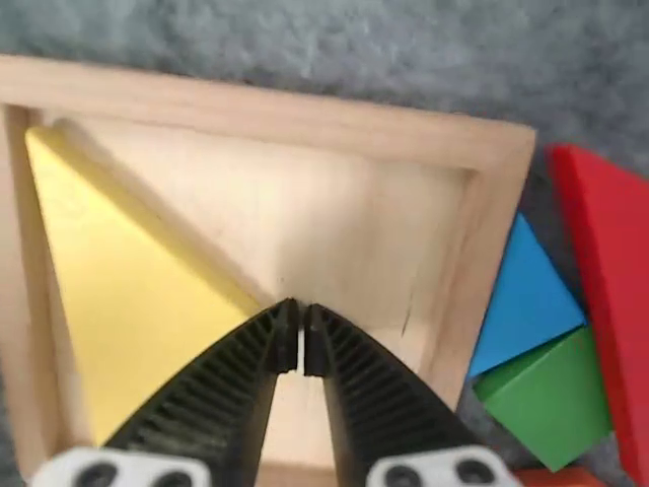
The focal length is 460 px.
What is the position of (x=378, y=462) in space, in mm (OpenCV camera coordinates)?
(10, 36, 75)

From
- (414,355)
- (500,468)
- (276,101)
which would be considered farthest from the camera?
(414,355)

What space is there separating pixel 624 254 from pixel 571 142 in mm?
28

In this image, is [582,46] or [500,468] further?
[582,46]

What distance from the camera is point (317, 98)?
3.92 inches

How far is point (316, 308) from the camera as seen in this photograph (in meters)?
0.119

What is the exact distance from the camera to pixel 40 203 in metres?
0.119

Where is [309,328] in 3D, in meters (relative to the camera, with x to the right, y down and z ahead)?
(-0.002, 0.022, 0.114)

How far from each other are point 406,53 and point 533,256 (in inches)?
2.24

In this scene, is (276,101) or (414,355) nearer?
(276,101)

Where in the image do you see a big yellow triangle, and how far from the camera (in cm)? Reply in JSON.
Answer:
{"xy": [123, 275], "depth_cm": 12.0}

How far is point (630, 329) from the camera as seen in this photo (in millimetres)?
109

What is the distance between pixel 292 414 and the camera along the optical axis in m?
0.142

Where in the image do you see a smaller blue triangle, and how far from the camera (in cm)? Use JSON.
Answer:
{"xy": [522, 298], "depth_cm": 11.6}

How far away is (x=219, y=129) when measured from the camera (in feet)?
0.336

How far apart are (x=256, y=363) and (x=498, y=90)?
82 millimetres

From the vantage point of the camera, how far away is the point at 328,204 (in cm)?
11.6

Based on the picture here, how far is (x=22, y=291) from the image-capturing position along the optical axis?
0.123m
